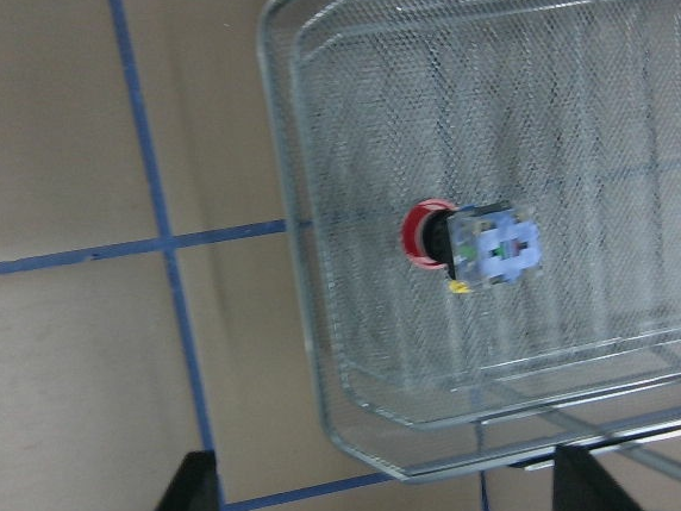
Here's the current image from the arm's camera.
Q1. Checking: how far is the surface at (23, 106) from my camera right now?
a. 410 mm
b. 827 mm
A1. a. 410 mm

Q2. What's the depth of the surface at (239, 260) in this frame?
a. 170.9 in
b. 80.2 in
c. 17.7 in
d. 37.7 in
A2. c. 17.7 in

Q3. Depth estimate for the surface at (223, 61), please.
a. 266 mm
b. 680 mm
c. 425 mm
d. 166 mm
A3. c. 425 mm

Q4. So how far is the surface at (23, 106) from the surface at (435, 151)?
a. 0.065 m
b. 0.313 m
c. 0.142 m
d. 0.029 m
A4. b. 0.313 m

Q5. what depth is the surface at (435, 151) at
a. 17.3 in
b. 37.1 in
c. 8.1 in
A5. a. 17.3 in

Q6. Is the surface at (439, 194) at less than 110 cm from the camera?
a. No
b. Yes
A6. b. Yes

